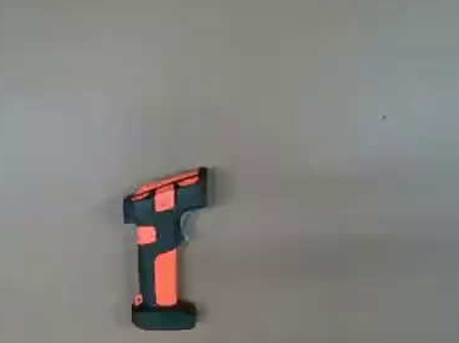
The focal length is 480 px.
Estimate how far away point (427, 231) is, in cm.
57.9
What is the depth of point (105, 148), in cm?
58.0
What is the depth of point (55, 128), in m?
0.579
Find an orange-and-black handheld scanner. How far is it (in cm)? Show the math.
Position in the image: (156, 207)
Opposite edges: (165, 178), (165, 328)
Span in pixels = 328 - 178 = 150 px
Actual span ≈ 18.0 cm
Distance = focal length * actual span / span in pixels = 480 * 18.0 / 150 = 57.6 cm
